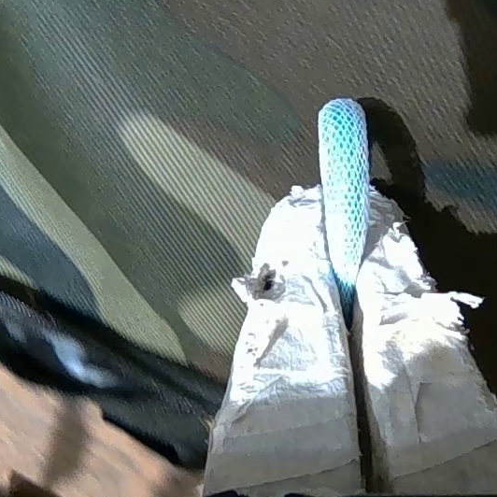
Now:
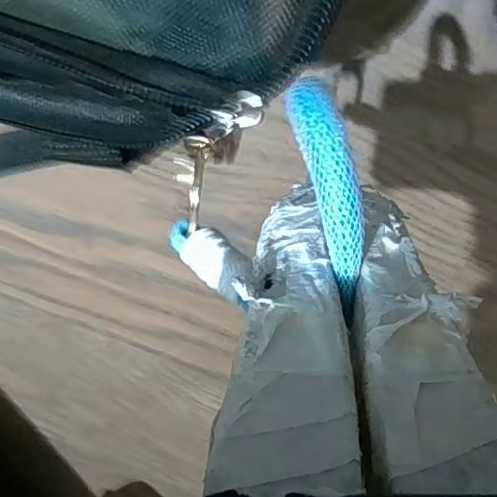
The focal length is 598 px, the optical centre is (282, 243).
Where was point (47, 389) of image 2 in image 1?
out of view
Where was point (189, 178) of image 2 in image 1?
out of view
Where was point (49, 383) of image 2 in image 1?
out of view
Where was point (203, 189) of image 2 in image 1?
out of view
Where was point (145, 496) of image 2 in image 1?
out of view
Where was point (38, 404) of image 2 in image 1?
out of view
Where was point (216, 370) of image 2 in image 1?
out of view
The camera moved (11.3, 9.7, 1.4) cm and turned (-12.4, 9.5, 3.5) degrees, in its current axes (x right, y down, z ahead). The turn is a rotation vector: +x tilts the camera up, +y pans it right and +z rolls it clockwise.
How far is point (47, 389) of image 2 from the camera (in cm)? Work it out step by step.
Same point in image 1: out of view, so can't triangulate
Estimated depth ≈ 46.8 cm
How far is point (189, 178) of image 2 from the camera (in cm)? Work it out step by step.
Same point in image 1: out of view, so can't triangulate
Estimated depth ≈ 34.5 cm
